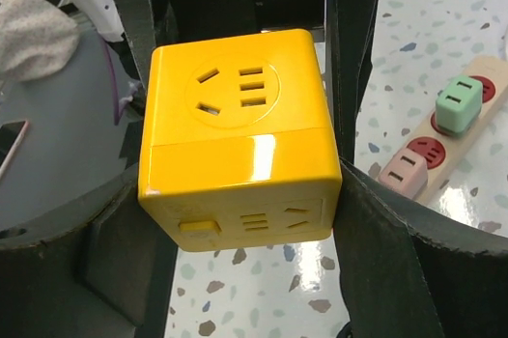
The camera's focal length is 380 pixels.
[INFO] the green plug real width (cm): 5.4
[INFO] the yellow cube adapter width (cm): 5.5
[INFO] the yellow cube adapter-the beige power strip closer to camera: yellow cube adapter
